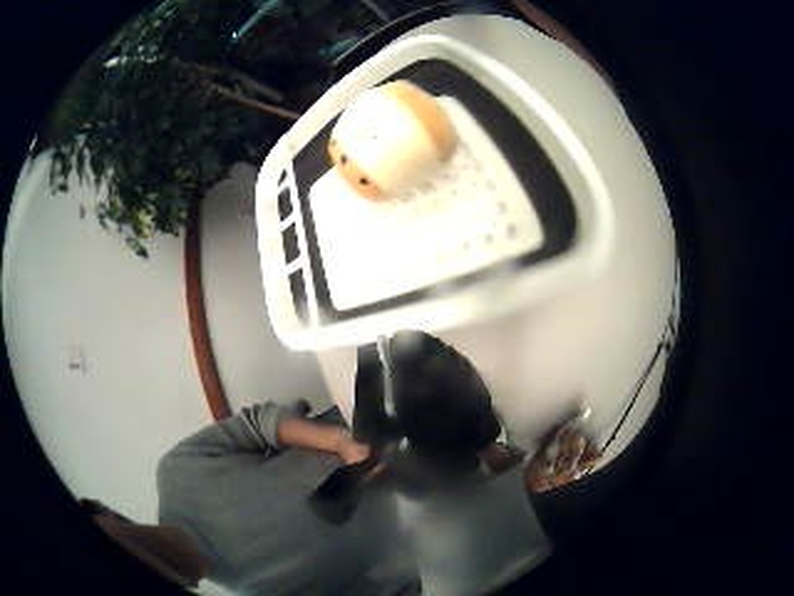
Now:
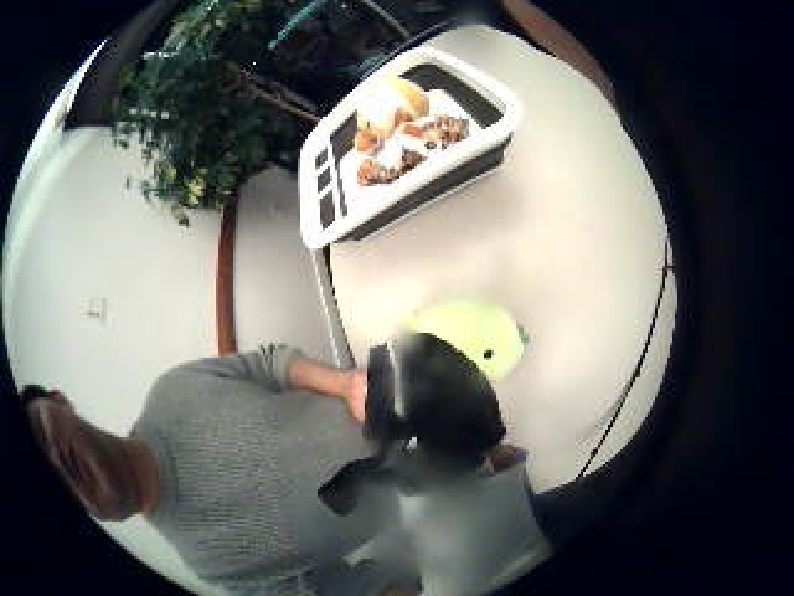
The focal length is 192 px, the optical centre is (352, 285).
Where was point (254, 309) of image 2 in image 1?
[231, 330]
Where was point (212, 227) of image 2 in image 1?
[175, 247]
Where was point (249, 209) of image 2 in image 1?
[213, 220]
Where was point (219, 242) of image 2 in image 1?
[185, 264]
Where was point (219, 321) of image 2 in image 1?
[197, 351]
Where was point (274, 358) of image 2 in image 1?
[260, 421]
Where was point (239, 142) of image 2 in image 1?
[189, 157]
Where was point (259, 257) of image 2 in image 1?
[230, 270]
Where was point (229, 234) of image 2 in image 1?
[196, 251]
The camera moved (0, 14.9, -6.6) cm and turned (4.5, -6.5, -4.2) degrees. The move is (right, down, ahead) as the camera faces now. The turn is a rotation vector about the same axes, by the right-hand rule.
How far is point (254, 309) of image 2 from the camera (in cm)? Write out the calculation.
Same point in image 1: (231, 330)
Lens distortion: too large to triangulate
Depth by eye ≈ 110.4 cm
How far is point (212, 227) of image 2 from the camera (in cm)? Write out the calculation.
Same point in image 1: (175, 247)
Lens distortion: too large to triangulate
Depth by eye ≈ 108.1 cm
